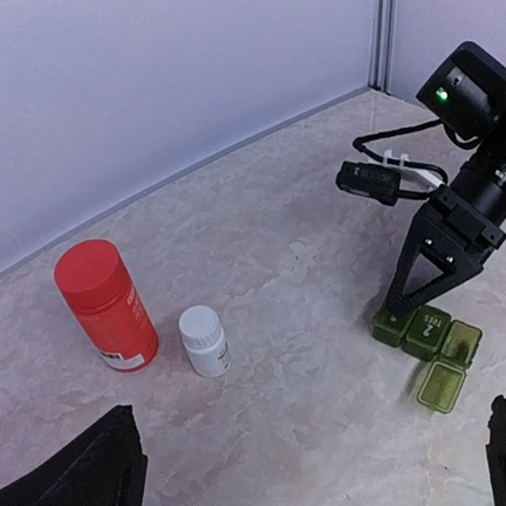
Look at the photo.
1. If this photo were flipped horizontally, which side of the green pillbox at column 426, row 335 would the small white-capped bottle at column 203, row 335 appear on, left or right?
right
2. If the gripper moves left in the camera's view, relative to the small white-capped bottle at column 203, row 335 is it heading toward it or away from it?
toward it
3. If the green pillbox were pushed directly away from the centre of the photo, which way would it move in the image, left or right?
right
